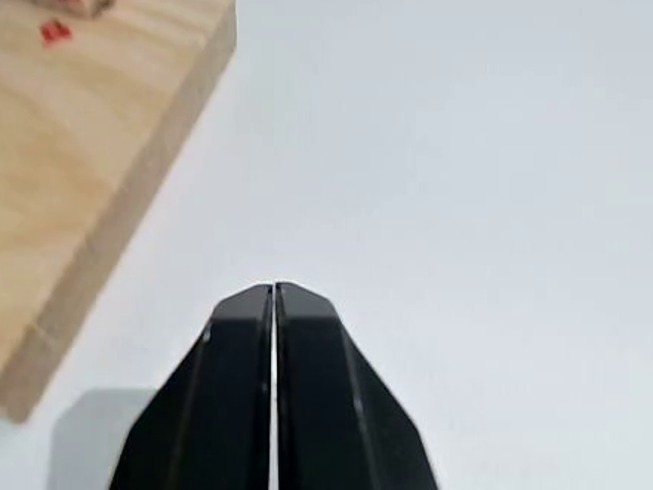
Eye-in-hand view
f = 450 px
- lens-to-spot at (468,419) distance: 0.121 metres
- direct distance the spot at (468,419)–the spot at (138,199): 0.109 metres
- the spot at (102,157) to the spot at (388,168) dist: 0.090 metres
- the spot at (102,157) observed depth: 0.118 metres
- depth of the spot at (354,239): 0.141 metres
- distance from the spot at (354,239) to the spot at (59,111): 0.094 metres
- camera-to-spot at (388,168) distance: 0.156 metres
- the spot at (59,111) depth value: 0.123 metres
